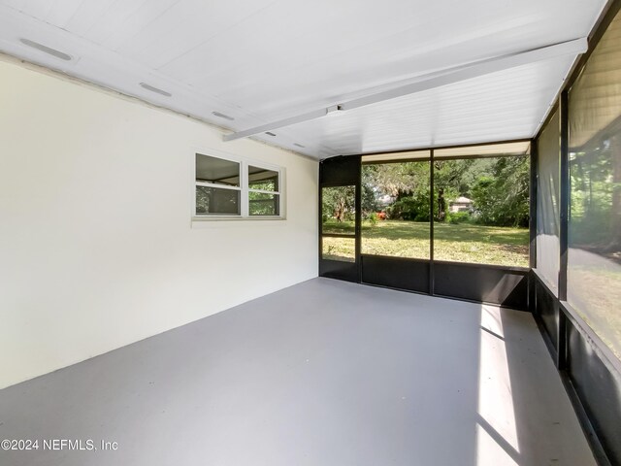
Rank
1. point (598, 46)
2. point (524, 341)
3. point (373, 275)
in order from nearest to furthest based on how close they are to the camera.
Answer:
point (598, 46) → point (524, 341) → point (373, 275)

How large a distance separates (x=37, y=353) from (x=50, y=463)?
1.19 m

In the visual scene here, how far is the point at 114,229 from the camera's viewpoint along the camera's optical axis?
105 inches

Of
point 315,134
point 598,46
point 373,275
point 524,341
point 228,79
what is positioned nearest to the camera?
point 598,46

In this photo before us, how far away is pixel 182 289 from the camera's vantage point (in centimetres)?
332

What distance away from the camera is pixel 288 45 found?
1832mm

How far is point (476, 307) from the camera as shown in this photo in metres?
4.06

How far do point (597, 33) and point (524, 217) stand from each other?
4.07 metres

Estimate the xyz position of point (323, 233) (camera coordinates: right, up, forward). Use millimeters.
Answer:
(294, -11, 5953)

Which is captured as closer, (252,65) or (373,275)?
(252,65)

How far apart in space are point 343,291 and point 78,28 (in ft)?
14.8

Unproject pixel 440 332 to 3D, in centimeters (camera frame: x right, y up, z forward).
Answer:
(153, -117, 313)

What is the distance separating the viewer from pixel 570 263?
2.19 m

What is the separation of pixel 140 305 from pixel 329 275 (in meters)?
3.77

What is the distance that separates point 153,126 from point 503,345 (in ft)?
14.6

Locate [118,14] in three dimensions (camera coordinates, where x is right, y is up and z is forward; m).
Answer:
(-1.13, 1.29, 1.56)

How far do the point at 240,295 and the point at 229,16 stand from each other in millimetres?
3470

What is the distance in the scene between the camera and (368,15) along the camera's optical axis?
1538 millimetres

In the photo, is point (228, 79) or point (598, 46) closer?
point (598, 46)

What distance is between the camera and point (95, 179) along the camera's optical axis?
251 cm

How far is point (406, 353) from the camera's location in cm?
265

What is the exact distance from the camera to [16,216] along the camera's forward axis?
6.85 ft

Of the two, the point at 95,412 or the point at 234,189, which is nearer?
the point at 95,412
